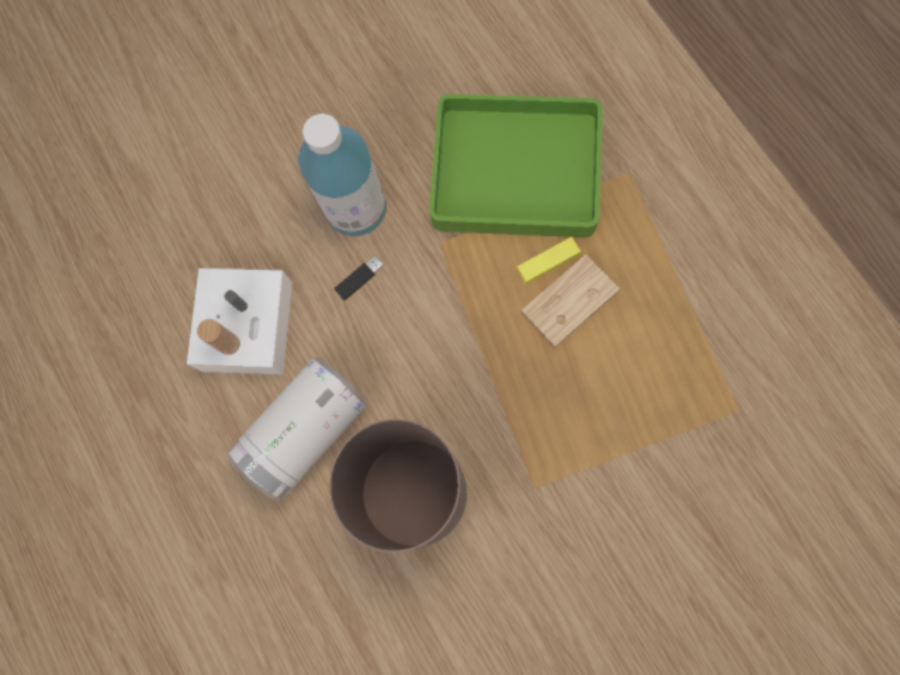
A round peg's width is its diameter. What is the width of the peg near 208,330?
2 cm
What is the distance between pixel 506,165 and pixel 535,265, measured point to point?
11 cm
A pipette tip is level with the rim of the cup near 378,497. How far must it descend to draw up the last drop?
14 cm
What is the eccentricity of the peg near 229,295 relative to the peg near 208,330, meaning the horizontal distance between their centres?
4 cm
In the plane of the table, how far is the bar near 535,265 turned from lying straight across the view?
29°
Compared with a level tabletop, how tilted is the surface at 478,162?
0°
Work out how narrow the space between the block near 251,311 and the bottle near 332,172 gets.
7 cm
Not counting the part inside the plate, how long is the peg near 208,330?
6 cm
